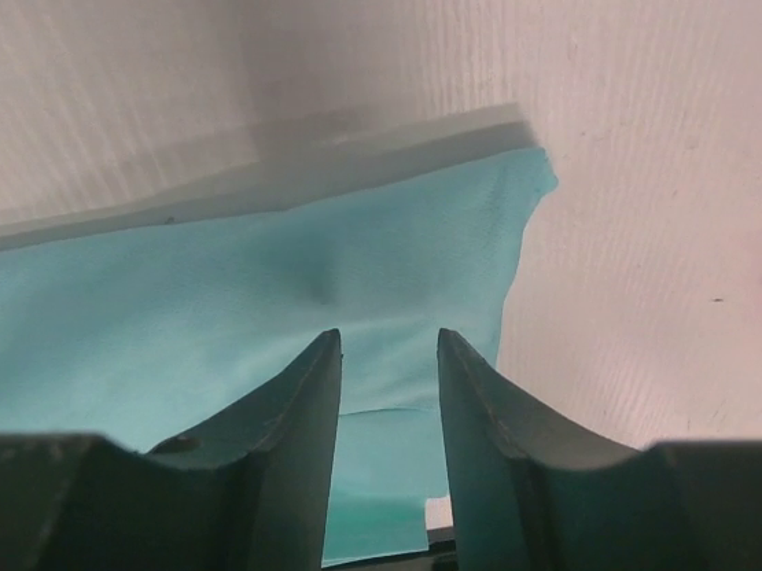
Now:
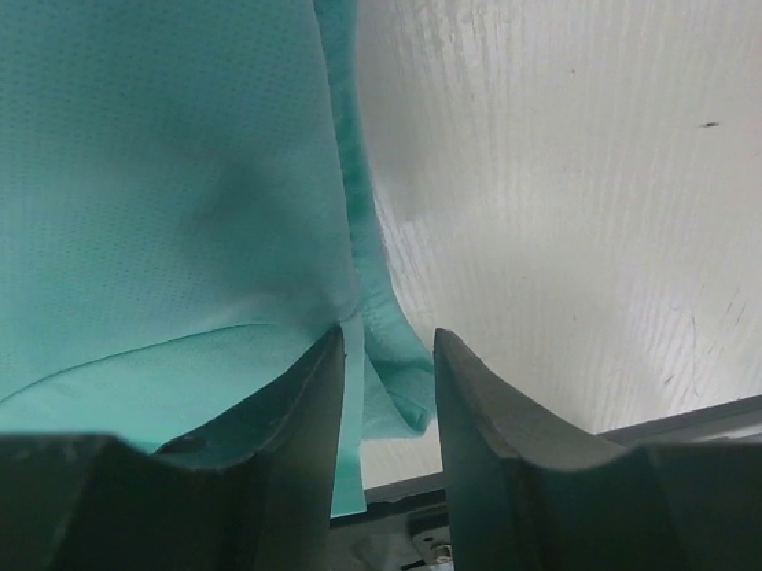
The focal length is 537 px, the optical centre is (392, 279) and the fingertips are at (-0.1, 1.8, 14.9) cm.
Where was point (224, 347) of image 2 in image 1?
[383, 422]
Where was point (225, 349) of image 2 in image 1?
[384, 423]
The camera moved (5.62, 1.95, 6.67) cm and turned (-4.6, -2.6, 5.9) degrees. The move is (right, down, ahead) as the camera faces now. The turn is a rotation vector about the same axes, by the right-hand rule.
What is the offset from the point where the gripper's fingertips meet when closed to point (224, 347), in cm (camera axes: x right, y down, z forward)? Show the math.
Same point in image 1: (383, 422)
Lens distortion: small
Without the rotation = (383, 422) rotated by (4.6, 2.6, -5.9) degrees = (420, 376)
Disparity in x = 420 − 224 = 196 px
Pixels from centre = 420 − 392 = 28 px
Depth = (focal length × move right − pixels from centre × move ahead) ÷ disparity = (537 × 5.62 − 28 × 6.67) ÷ 196 = (3017.94 − 186.76) ÷ 196 = 2831.18 ÷ 196 = 14.4 cm
Right of the camera = (x − centre x) × depth ÷ focal length = (224 − 392) × 14.4 ÷ 537 = -4.5 cm
Down from the camera = (y − centre y) × depth ÷ focal length = (347 − 279) × 14.4 ÷ 537 = 1.8 cm
From the fingertips = (right, down, depth) − fingertips = (-4.5, 1.8, 14.4) − (-0.1, 1.8, 14.9) = (-4.4, 0.0, -0.5) cm
Between the fingers? maybe
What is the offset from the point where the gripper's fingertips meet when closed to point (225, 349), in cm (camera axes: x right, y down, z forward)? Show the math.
Same point in image 1: (384, 423)
Lens distortion: small
Without the rotation = (384, 423) rotated by (4.6, 2.6, -5.9) degrees = (421, 377)
Disparity in x = 421 − 225 = 196 px
Pixels from centre = 421 − 392 = 29 px
Depth = (focal length × move right − pixels from centre × move ahead) ÷ disparity = (537 × 5.62 − 29 × 6.67) ÷ 196 = (3017.94 − 193.43) ÷ 196 = 2824.51 ÷ 196 = 14.4 cm
Right of the camera = (x − centre x) × depth ÷ focal length = (225 − 392) × 14.4 ÷ 537 = -4.5 cm
Down from the camera = (y − centre y) × depth ÷ focal length = (349 − 279) × 14.4 ÷ 537 = 1.9 cm
From the fingertips = (right, down, depth) − fingertips = (-4.5, 1.9, 14.4) − (-0.1, 1.8, 14.9) = (-4.4, 0.1, -0.5) cm
Between the fingers? maybe
